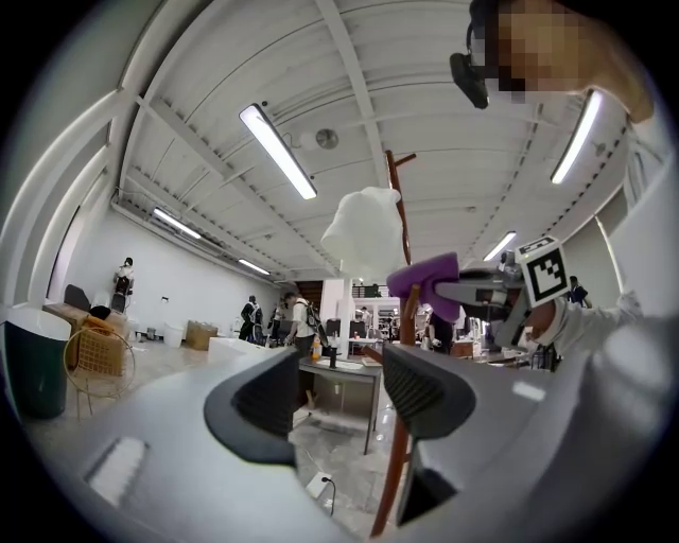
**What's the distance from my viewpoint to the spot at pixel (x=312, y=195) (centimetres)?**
177.1 cm

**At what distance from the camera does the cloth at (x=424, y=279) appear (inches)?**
9.5 in

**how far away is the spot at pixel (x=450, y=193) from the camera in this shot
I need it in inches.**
72.8 in

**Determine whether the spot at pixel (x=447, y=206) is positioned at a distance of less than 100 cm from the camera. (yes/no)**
no

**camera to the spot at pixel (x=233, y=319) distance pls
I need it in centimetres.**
433.1 cm

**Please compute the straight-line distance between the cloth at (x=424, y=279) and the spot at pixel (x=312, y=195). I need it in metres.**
1.837 m

